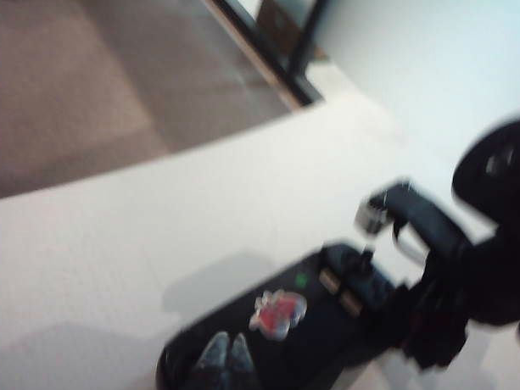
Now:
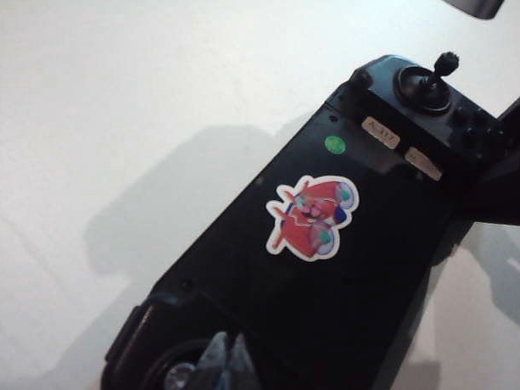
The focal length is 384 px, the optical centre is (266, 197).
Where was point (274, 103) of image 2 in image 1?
[283, 248]
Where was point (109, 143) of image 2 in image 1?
[191, 250]
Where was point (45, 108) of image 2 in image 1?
[168, 226]
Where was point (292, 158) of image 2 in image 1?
[276, 280]
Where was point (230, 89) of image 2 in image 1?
[260, 236]
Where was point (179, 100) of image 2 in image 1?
[231, 236]
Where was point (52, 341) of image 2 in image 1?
[138, 336]
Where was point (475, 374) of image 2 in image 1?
out of view
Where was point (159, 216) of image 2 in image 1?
[203, 293]
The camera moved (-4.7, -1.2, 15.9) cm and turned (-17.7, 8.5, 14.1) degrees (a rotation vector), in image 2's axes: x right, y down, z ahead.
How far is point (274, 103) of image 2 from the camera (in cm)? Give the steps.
In image 1: (283, 248)
Lens distortion: small
Without the rotation = (283, 248) rotated by (17.7, -8.5, -14.1) degrees = (223, 131)
Parallax in x = 223 - 274 = -51 px
Pixels from centre = 223 - 266 = -43 px
Depth = (focal length × move right - pixels from centre × move ahead) / parallax = (384 × (-4.7) - (-43) × 15.9) / (-51) = (-1804.8 - (-683.7)) / (-51) = -1121.1 / (-51) = 22.0 cm
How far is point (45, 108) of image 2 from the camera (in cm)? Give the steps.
In image 1: (168, 226)
Lens distortion: small
Without the rotation = (168, 226) rotated by (17.7, -8.5, -14.1) degrees = (98, 138)
Parallax in x = 98 - 45 = 53 px
Pixels from centre = 98 - 266 = -168 px
Depth = (focal length × move right - pixels from centre × move ahead) / parallax = (384 × (-4.7) - (-168) × 15.9) / 53 = (-1804.8 - (-2671.2)) / 53 = 866.4 / 53 = 16.3 cm
